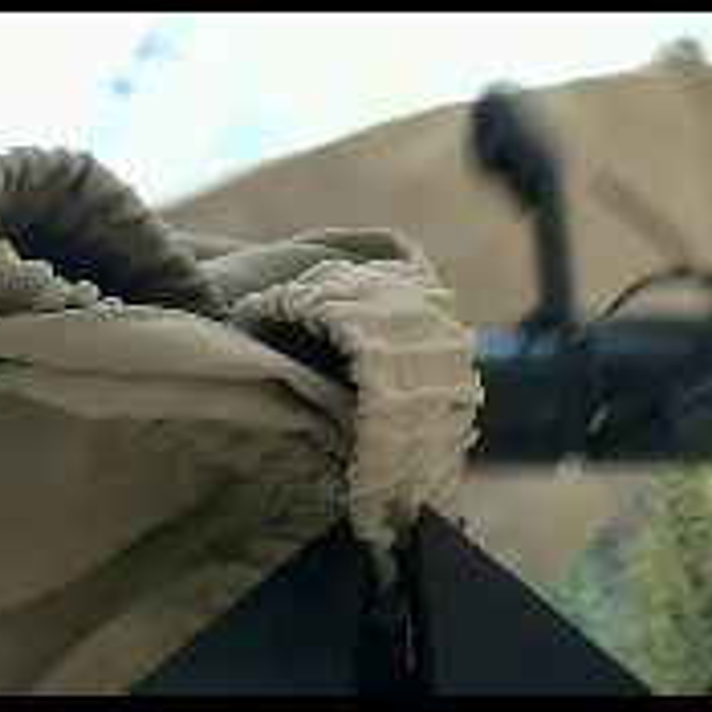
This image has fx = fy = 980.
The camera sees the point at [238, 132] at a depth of 53 centimeters.
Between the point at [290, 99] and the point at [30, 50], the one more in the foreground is the point at [30, 50].
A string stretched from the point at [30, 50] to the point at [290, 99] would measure 15 centimeters.
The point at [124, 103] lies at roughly 49 centimeters from the camera.
